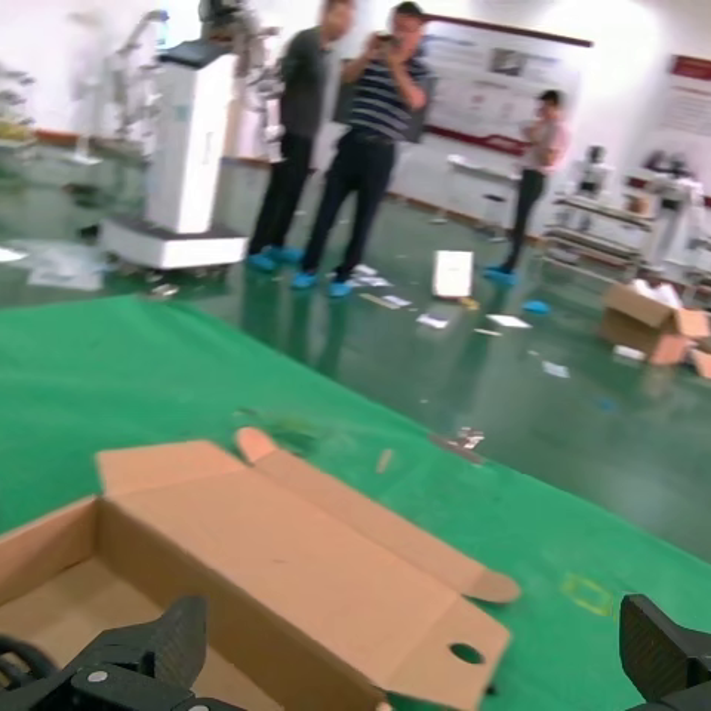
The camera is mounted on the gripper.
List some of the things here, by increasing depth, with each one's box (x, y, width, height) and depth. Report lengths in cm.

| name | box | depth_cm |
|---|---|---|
| white paper sheet | [28, 268, 76, 24] | 270.3 |
| white robot pedestal | [99, 40, 148, 230] | 302.8 |
| white wall poster | [425, 16, 166, 138] | 573.1 |

